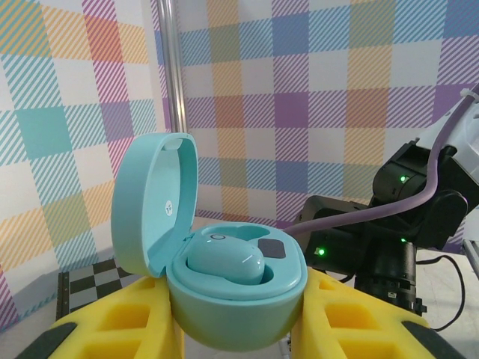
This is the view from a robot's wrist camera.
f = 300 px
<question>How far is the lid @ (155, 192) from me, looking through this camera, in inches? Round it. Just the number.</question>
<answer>3</answer>
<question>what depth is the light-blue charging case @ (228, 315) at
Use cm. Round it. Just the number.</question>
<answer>6</answer>
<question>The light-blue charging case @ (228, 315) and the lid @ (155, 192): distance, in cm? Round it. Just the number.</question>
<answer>4</answer>
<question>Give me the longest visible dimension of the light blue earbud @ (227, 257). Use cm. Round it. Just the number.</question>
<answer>2</answer>
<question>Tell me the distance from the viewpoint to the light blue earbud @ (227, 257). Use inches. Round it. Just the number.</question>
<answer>3</answer>
